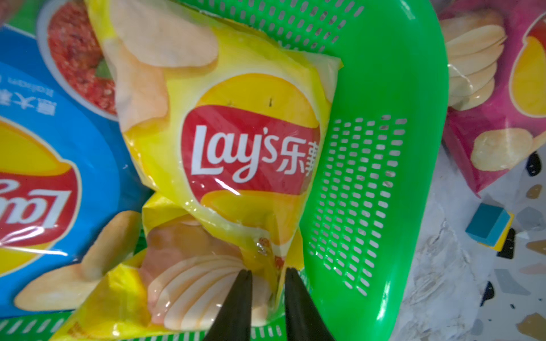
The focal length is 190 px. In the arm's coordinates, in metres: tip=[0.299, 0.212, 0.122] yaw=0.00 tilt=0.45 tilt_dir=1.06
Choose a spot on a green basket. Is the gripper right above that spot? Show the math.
Green basket: pixel (361, 220)
Going straight down, the gripper lands at: (269, 278)
Offset right in the image ≈ 0.088 m
Offset up in the image ≈ 0.007 m
Image right, in the arm's axes = (cos(yaw), sin(yaw)) = (cos(0.00), sin(0.00)) = (1.000, 0.000)
Image up, in the arm's axes = (-sin(yaw), cos(yaw)) = (0.000, 1.000)
Move = offset right × image right + offset up × image up = 0.088 × (1.000, 0.000) + 0.007 × (0.000, 1.000) = (0.088, 0.007) m
New position = tip + move = (0.299, 0.212) + (0.088, 0.007) = (0.387, 0.219) m
Distance to move = √(0.088² + 0.007²) = 0.088 m
Lined up (within 0.02 m)? 0.088 ≥ 0.02, so no
